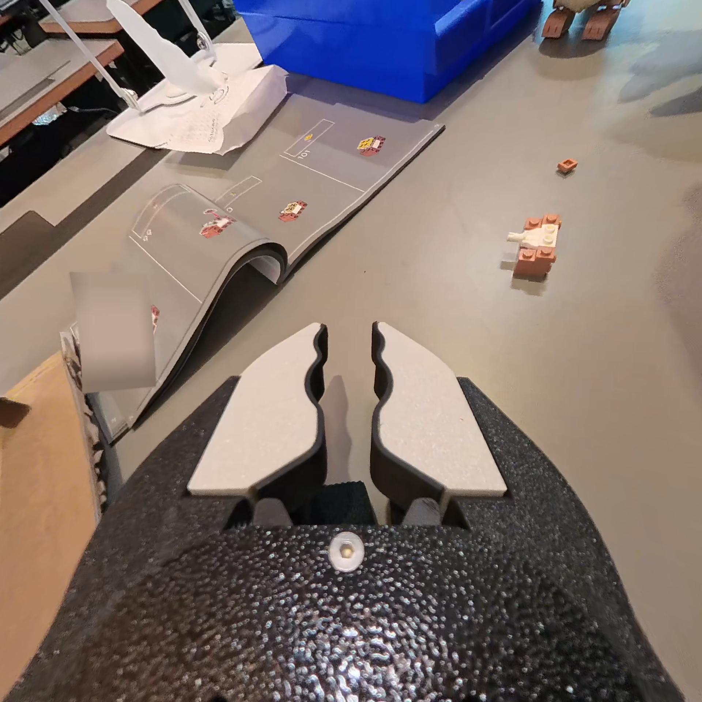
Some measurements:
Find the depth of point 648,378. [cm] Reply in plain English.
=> The range from the camera to point 648,378 is 13.7 cm.
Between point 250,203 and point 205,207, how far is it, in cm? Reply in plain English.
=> Point 205,207 and point 250,203 sit about 4.9 cm from each other.
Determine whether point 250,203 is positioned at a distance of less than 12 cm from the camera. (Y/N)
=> N.
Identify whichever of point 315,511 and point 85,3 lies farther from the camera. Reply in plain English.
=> Checking point 315,511 against point 85,3, the farther from the camera turns out to be point 85,3.
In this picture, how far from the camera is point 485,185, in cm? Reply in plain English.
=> The camera sees point 485,185 at a depth of 21.0 cm.
